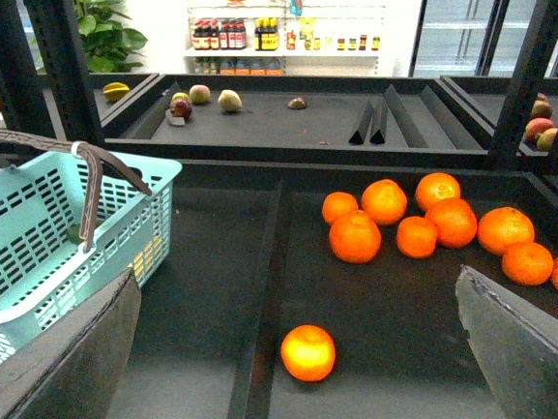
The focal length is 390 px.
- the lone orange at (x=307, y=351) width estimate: 3.0 inches.
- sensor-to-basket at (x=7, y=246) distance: 25.8 inches.
